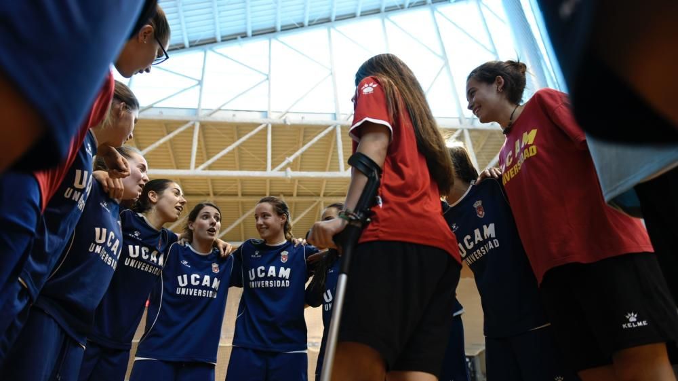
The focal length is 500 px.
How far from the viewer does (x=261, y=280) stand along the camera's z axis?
4.08 metres

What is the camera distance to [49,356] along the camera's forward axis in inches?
81.8

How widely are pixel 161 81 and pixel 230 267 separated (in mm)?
10809

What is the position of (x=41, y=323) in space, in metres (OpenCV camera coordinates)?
(-1.23, 0.55, 2.07)

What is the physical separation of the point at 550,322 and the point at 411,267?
0.98 meters

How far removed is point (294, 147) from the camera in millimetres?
15234

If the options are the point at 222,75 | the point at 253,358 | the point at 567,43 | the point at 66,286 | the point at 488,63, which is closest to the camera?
the point at 567,43

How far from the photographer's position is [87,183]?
1.98 meters

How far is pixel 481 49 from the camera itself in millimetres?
13680

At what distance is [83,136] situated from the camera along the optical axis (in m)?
1.52

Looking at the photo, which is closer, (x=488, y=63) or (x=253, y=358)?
(x=488, y=63)

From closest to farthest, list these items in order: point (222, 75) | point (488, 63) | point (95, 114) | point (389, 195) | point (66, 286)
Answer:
point (95, 114)
point (389, 195)
point (66, 286)
point (488, 63)
point (222, 75)

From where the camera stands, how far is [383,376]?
61.7 inches

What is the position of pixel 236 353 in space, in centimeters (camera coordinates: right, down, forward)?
(-79, 126, 386)

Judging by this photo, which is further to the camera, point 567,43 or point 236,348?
point 236,348

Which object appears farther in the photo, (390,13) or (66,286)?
(390,13)

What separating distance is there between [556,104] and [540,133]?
146 millimetres

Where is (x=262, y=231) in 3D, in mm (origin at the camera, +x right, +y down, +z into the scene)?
(-680, 359, 4418)

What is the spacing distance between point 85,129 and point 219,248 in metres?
2.78

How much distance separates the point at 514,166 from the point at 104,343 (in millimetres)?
2536

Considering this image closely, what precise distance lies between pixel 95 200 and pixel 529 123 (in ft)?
7.35

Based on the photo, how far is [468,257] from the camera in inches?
114

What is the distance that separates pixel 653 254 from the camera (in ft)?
6.19
